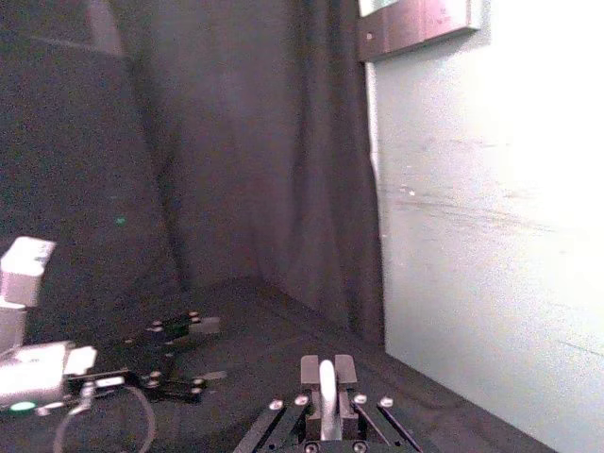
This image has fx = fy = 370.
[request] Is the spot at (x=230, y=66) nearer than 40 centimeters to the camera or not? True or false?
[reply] false
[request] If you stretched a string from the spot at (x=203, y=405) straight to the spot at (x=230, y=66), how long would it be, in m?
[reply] approx. 0.655 meters
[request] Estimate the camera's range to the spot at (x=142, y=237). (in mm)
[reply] approx. 802 millimeters
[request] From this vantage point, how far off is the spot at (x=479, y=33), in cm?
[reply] approx. 64.0 centimeters
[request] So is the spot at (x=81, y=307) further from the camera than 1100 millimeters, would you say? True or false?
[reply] false
